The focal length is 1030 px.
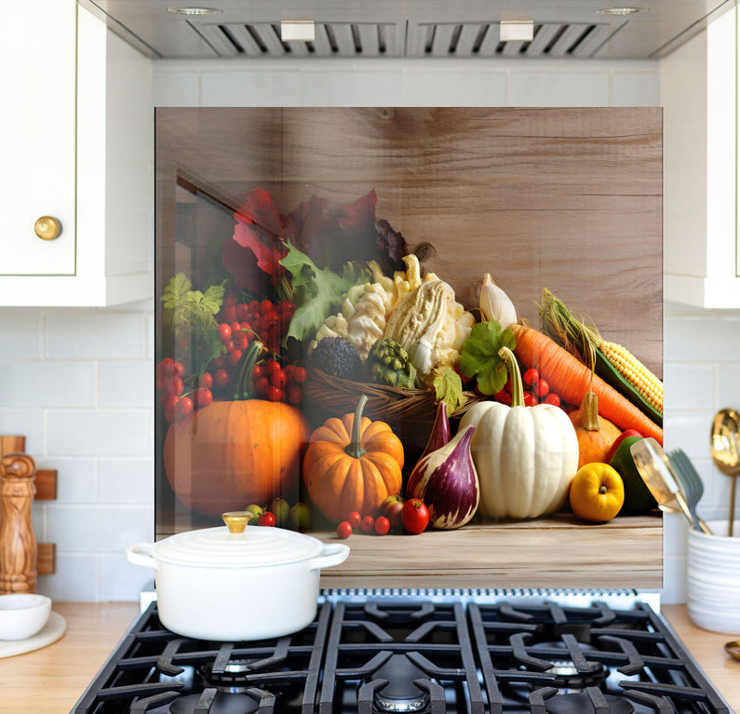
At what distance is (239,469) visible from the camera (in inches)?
77.9

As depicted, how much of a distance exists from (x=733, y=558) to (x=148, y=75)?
1.37 metres

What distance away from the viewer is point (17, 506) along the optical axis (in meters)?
1.89

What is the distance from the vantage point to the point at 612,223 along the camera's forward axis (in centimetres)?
194

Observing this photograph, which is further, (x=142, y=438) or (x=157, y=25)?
(x=142, y=438)

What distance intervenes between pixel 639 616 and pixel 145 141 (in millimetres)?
1252

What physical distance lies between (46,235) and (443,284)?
729mm

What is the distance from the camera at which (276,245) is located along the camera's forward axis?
1965 mm

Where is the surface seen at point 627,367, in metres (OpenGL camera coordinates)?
(0.49, -0.02, -1.95)

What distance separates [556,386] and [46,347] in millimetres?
983

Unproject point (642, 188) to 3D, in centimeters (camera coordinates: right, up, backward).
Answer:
(52, 32, -194)

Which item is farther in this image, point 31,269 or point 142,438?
point 142,438

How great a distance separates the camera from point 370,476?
6.45 feet

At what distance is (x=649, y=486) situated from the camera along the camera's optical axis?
1.87 metres

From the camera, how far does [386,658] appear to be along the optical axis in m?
1.56

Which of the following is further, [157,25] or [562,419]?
[562,419]

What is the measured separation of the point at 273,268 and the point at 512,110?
541 mm

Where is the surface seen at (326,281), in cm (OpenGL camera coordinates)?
(-8, 14, -196)

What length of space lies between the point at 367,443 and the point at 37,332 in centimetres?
67

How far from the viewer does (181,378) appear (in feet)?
6.51

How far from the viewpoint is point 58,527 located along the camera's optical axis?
6.61 feet
